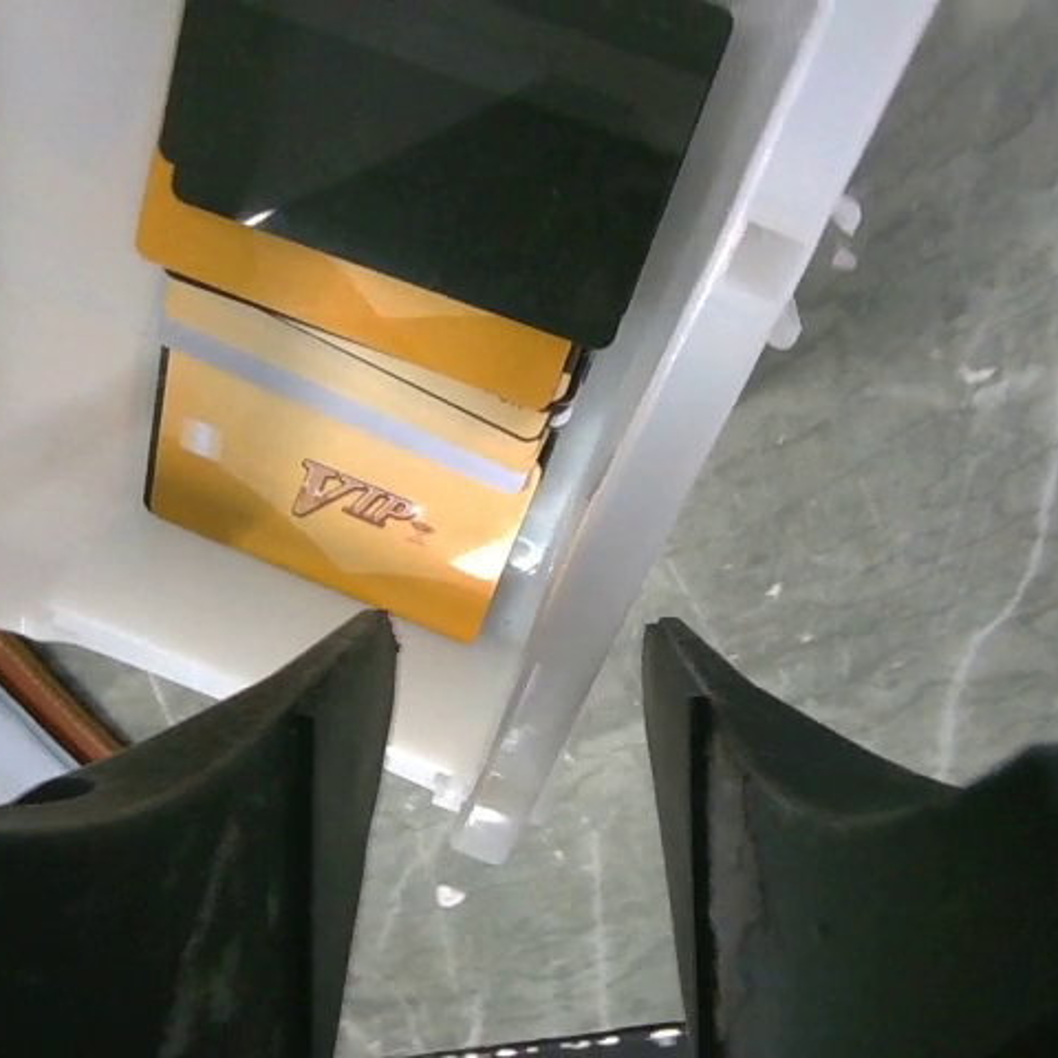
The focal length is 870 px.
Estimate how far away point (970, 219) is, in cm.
15.9
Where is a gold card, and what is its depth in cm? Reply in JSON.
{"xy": [415, 325], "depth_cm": 16.3}
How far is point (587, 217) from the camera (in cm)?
15.0
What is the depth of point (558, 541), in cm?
20.5
